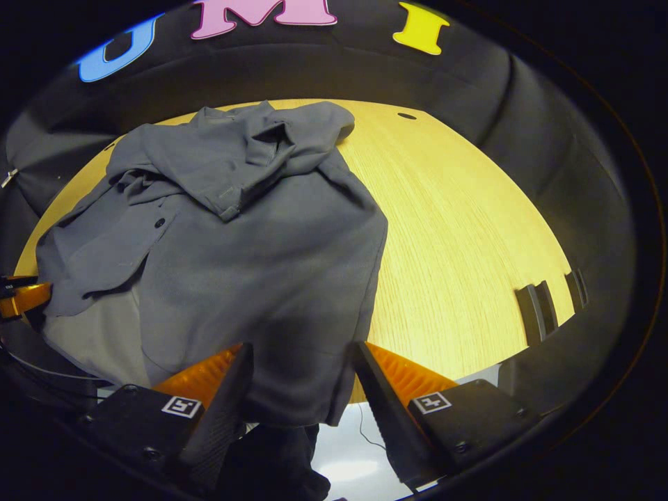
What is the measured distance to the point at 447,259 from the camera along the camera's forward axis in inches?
7.39

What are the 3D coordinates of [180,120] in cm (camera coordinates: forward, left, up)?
(43.0, 42.3, 44.4)

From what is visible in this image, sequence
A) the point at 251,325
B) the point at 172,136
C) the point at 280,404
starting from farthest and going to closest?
the point at 172,136 → the point at 251,325 → the point at 280,404

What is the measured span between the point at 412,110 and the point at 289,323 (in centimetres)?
75.0

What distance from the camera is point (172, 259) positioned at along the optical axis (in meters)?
0.15

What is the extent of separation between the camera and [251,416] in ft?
0.31

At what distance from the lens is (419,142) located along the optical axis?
1.164 ft

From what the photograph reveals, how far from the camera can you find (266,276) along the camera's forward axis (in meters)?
0.15

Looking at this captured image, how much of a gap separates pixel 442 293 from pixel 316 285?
0.10 meters

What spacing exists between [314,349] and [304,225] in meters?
0.12

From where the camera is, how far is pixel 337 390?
0.11 meters

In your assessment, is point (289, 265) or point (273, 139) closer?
point (289, 265)

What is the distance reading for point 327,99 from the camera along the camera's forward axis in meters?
0.53

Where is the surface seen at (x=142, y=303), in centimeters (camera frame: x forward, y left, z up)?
(11.9, 14.2, -4.5)

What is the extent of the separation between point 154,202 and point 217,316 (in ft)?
0.61

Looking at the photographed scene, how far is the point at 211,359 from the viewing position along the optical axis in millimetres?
97

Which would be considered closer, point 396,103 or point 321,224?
point 321,224

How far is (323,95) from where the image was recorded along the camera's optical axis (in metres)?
0.51

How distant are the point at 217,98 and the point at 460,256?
2.357 feet

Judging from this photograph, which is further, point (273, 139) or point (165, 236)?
point (273, 139)

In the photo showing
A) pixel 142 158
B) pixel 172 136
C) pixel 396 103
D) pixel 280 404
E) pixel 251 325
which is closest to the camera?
pixel 280 404

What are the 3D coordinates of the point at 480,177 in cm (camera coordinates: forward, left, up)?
(30.4, -25.7, 14.1)

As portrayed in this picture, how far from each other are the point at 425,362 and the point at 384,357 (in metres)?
0.04
